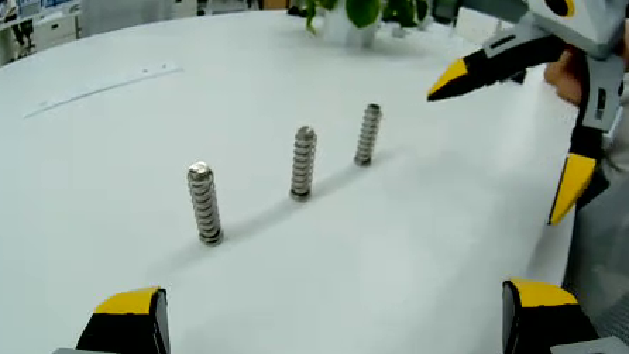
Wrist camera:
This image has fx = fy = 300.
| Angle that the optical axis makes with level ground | 38° |
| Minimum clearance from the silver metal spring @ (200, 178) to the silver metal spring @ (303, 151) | 6.6 cm |
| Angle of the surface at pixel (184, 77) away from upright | 90° |
